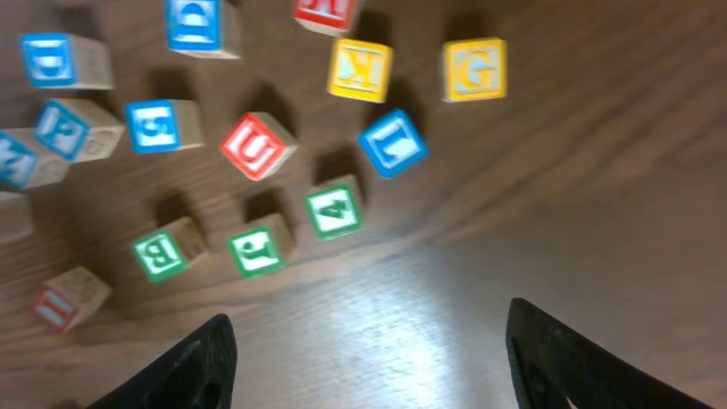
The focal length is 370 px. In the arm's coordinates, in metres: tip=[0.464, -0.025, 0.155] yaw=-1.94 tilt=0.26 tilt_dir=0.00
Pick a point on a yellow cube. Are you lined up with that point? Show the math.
Yellow cube: pixel (361, 58)
Where the gripper would land: (383, 210)
Offset right in the picture ~ -0.012 m
Offset up in the picture ~ 0.093 m
Picture right, in the arm's axes = (cos(yaw), sin(yaw)) = (cos(-1.94), sin(-1.94)) = (-0.361, -0.933)
Picture up, in the arm's axes = (-sin(yaw), cos(yaw)) = (0.933, -0.361)
Move = offset right * picture right + offset up * picture up = -0.012 * (-0.361, -0.933) + 0.093 * (0.933, -0.361) = (0.091, -0.022) m
Target = tip + move = (0.464, -0.025) + (0.091, -0.022) = (0.555, -0.047) m
Distance to move = sqrt(0.091**2 + (-0.022)**2) = 0.094 m
Lined up (within 0.02 m)? 0.094 >= 0.02, so no
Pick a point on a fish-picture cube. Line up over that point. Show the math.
Fish-picture cube: pixel (66, 60)
Where the gripper would land: (383, 210)
Offset right in the picture ~ -0.190 m
Offset up in the picture ~ 0.094 m
Picture right, in the arm's axes = (cos(yaw), sin(yaw)) = (cos(-1.94), sin(-1.94)) = (-0.361, -0.933)
Picture up, in the arm's axes = (-sin(yaw), cos(yaw)) = (0.933, -0.361)
Move = offset right * picture right + offset up * picture up = -0.190 * (-0.361, -0.933) + 0.094 * (0.933, -0.361) = (0.156, 0.143) m
Target = tip + move = (0.464, -0.025) + (0.156, 0.143) = (0.620, 0.118) m
Distance to move = sqrt(0.156**2 + 0.143**2) = 0.212 m
Lined up to begin with (within 0.02 m)? 0.212 >= 0.02, so no
